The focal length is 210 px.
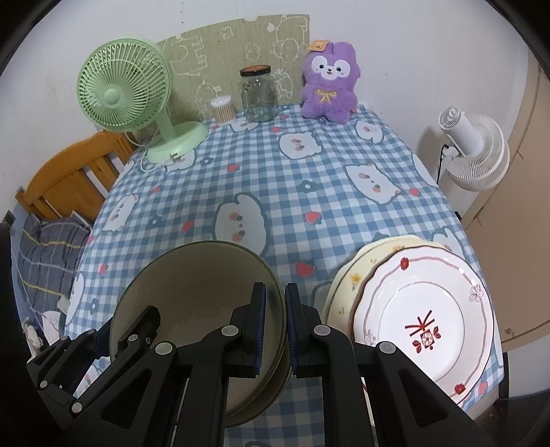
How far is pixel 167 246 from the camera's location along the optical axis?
28.9 centimetres

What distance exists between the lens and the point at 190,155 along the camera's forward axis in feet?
1.364

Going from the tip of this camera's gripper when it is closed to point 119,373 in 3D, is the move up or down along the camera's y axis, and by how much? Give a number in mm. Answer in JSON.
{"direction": "down", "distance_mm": 24}

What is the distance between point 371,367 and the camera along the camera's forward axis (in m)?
0.062

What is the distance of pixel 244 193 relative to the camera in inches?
13.00

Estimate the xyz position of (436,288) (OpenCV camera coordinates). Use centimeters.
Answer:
(18.3, 5.9, 18.1)

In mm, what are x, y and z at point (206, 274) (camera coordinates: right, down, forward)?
(-49, 29, 150)

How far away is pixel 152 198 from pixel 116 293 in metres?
0.189

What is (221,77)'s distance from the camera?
0.427m

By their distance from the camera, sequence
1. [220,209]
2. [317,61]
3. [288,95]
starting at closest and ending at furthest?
[220,209]
[317,61]
[288,95]

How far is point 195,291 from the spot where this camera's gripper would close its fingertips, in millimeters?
66

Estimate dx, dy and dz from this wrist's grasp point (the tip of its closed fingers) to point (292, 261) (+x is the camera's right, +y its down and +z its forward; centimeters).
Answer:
(2.2, -0.5, 12.7)

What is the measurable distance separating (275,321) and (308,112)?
486 mm

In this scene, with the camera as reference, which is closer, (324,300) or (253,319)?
(253,319)

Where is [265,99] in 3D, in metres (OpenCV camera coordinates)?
(-0.020, -0.315, 0.416)

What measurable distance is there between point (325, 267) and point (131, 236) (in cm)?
31.7

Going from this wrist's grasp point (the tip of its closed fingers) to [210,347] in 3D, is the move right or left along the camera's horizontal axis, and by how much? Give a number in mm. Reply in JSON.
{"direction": "left", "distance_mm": 25}

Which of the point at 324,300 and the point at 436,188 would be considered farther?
the point at 436,188

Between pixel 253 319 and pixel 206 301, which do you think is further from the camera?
pixel 206 301

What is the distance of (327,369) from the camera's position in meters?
0.063

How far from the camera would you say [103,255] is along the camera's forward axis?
0.291 metres

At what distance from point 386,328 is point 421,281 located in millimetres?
67

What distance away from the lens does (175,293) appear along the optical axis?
0.149 metres

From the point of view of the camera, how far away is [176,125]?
0.490m

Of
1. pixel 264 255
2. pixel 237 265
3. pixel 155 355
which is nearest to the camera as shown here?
pixel 155 355

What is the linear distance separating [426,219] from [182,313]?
13.47 inches

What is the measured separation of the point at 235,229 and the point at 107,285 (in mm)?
235
